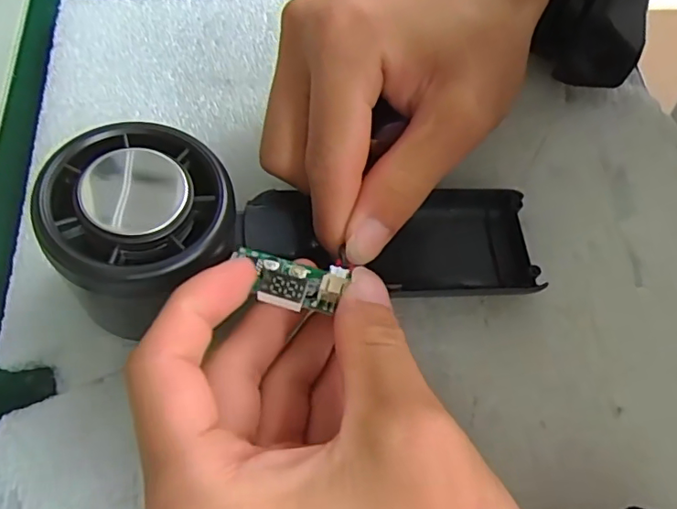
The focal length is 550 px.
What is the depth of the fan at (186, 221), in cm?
18.0
